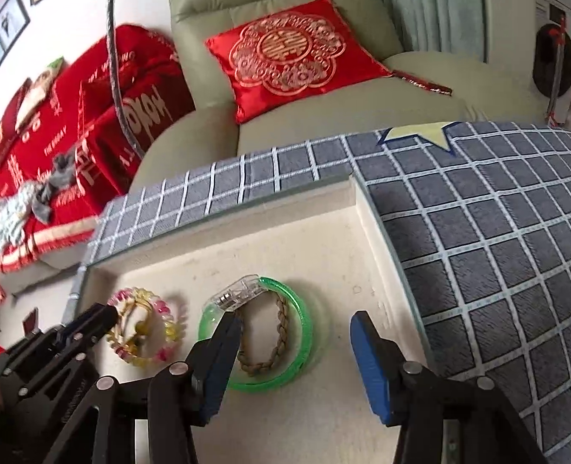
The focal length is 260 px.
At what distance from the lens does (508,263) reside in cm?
14.1

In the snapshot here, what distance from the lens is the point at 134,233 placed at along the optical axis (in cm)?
29.3

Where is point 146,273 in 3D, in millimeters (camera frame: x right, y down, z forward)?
(-140, 39, 234)

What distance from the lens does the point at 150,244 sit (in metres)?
0.219

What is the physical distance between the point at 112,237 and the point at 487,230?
16.68 inches

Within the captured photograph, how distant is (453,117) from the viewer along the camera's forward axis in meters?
0.376

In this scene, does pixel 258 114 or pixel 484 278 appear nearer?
pixel 484 278

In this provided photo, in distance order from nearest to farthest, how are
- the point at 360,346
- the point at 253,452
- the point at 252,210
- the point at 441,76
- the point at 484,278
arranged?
the point at 360,346 → the point at 253,452 → the point at 484,278 → the point at 252,210 → the point at 441,76

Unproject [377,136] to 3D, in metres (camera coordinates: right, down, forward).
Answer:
(0.100, -0.108, 0.264)

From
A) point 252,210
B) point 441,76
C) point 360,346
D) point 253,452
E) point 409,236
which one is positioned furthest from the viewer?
point 441,76

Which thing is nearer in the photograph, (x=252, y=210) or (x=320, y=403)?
(x=320, y=403)

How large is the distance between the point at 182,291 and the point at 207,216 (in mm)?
67

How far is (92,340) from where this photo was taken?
0.442 feet

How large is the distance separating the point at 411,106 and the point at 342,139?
0.275 meters

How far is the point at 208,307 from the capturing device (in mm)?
173

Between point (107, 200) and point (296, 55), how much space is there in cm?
69.3

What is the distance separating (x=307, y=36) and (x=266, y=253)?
65.2cm

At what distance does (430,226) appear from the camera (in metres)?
0.180

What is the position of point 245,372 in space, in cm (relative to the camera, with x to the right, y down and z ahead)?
(-2.7, 9.1, 15.1)

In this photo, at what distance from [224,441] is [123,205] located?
34.4 centimetres

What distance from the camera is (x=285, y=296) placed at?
17.1cm

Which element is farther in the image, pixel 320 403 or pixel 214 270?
pixel 214 270

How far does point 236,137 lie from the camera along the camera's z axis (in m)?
0.587
